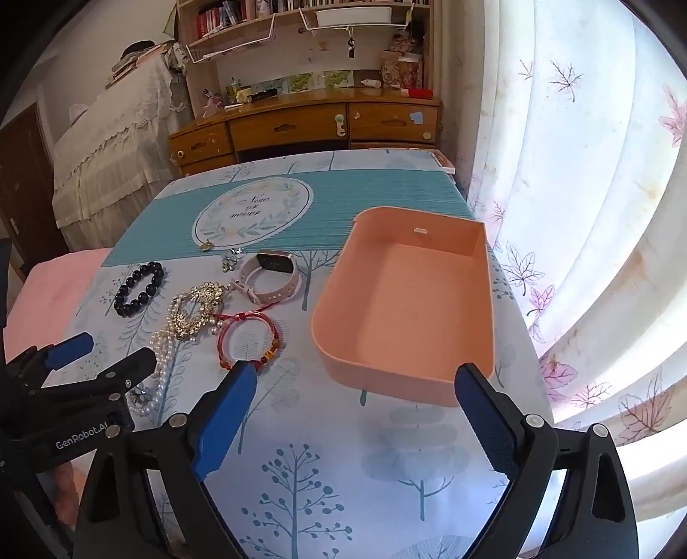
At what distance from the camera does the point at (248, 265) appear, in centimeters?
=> 27.1 cm
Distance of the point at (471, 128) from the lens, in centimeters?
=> 63.3 cm
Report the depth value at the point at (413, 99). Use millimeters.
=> 734 mm
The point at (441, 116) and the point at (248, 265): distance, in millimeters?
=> 931 mm
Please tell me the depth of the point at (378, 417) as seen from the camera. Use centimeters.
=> 17.9 cm
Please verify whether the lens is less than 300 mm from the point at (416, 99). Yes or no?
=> no
